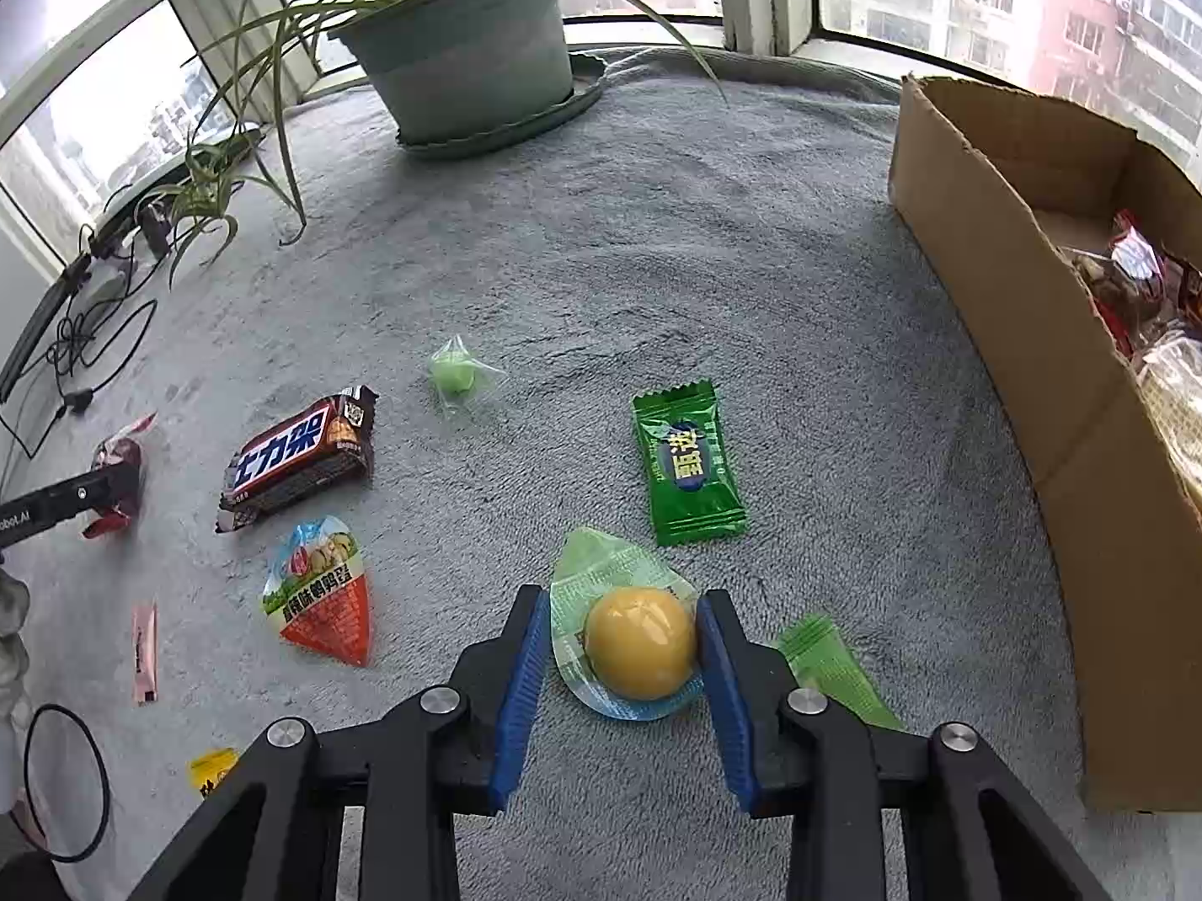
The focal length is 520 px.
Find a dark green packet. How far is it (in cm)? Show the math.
Location: (693, 496)
Edge pixels: (647, 471), (724, 456)
Size in the image = sqrt((724 - 647)^2 + (471 - 456)^2) = 78 px
Real size: about 2.2 cm
Distance = focal length * real size / size in the image = 520 * 2.2 / 78 = 14.7 cm
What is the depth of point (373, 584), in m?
0.149
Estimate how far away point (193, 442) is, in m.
0.205
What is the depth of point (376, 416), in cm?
18.1
